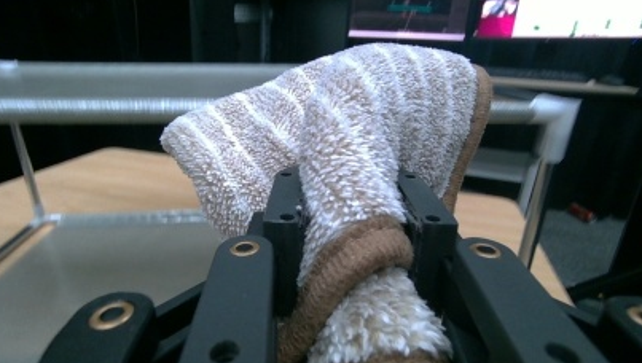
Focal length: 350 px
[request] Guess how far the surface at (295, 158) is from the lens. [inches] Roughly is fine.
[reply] 5 in
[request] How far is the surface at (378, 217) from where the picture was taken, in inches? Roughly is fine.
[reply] 3 in
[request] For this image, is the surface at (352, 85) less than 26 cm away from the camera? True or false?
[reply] true
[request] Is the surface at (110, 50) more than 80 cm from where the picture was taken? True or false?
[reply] true
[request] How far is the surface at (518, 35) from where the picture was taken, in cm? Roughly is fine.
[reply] 148 cm
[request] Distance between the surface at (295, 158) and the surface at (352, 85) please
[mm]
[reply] 32 mm
